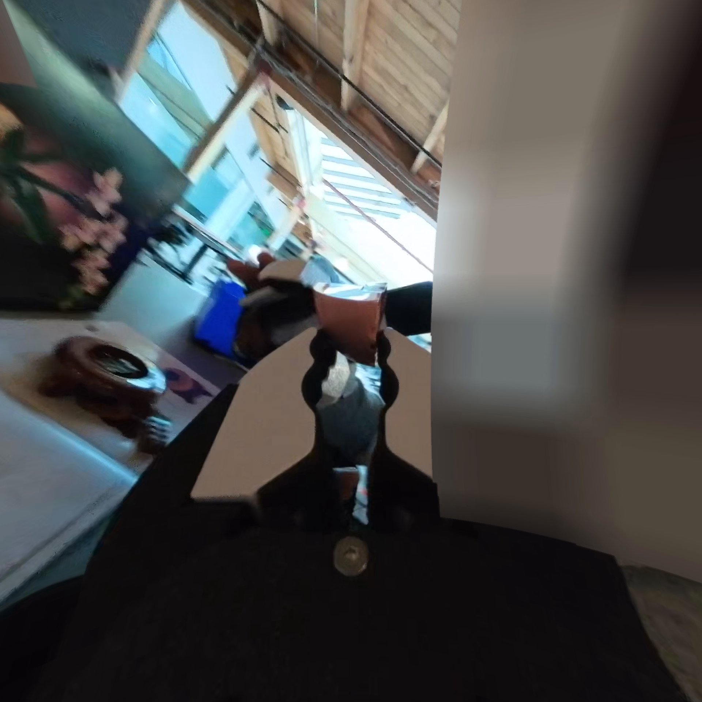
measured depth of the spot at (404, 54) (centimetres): 300.7
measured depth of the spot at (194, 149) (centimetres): 403.0
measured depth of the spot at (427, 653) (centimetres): 4.0
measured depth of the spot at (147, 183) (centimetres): 28.3
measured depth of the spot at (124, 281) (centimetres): 50.3
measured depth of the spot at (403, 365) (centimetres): 10.2
